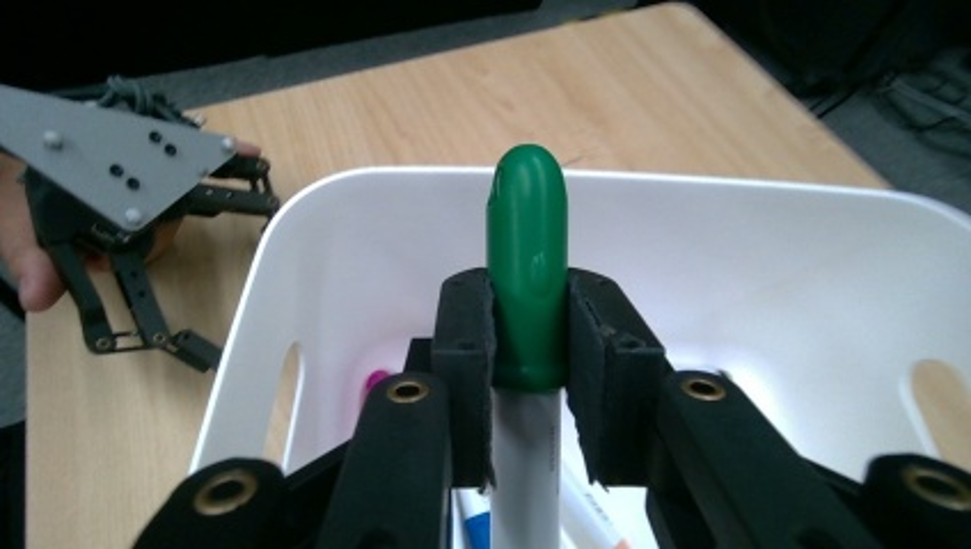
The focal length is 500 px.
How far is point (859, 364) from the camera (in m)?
0.225
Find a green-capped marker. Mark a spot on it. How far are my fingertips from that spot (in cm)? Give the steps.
Where the fingertips would meet: pixel (523, 303), depth ≈ 11.2 cm
Green-capped marker: pixel (527, 200), depth ≈ 9.7 cm
Forward = object depth - fingertip depth = 9.7 - 11.2 = -1.5 cm
Right of the fingertips ≈ 0.0 cm
Down from the fingertips ≈ -2.1 cm
Total distance = sqrt(forward^2 + right^2 + down^2) = sqrt((-1.5)^2 + 0.0^2 + (-2.1)^2) = 2.6 cm
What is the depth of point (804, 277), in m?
0.227
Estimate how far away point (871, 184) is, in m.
0.394
